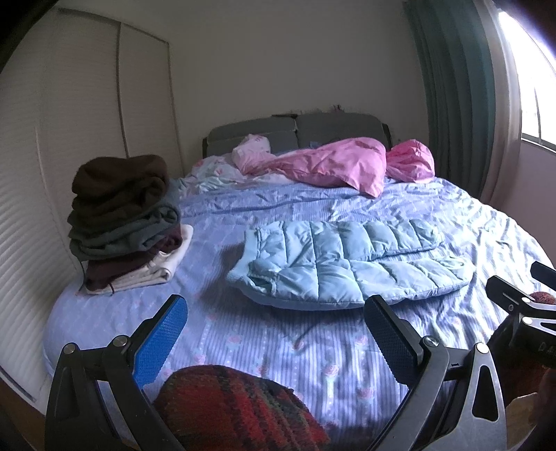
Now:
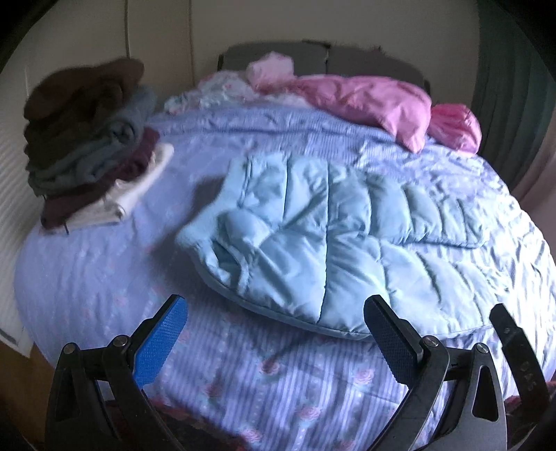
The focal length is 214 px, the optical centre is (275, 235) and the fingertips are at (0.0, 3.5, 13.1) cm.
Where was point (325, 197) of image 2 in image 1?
[311, 244]
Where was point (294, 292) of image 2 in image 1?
[302, 286]
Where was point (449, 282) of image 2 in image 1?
[403, 270]
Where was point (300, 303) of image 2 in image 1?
[306, 291]
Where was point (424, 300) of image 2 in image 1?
[384, 283]
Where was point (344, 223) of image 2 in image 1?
[325, 256]
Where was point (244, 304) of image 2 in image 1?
[276, 302]
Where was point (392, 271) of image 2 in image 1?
[359, 272]
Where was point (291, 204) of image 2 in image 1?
[290, 253]
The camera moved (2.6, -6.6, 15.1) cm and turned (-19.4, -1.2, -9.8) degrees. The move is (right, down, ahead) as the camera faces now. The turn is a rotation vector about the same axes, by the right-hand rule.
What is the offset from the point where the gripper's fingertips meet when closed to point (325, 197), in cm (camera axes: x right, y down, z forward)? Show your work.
In image 1: (311, 244)
Lens distortion: too large to triangulate
Depth ≈ 29.8 cm
Right of the camera ≈ 7.2 cm
Down from the camera ≈ -5.4 cm
Offset = (right, down, depth) − fingertips = (7.2, -5.4, 29.8) − (0.0, 3.5, 13.1) = (7.2, -8.9, 16.7) cm
Would closing now pinch that exact spot? no
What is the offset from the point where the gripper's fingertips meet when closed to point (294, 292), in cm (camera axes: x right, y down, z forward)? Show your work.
In image 1: (302, 286)
Lens distortion: small
Without the rotation = (302, 286) rotated by (19.4, 1.2, 9.8) degrees = (303, 217)
Shift in y = 217 − 292 = -75 px
Pixels from centre = 217 − 235 = -18 px
Depth = (focal length × move down − pixels from centre × move ahead) / shift = (214 × (-6.6) − (-18) × 15.1) / (-75) = (-1412.4 − (-271.8)) / (-75) = -1140.6 / (-75) = 15.2 cm
Right of the camera ≈ 1.4 cm
Down from the camera ≈ 4.2 cm
Offset = (right, down, depth) − fingertips = (1.4, 4.2, 15.2) − (0.0, 3.5, 13.1) = (1.4, 0.7, 2.1) cm
Would closing now pinch that exact spot? no
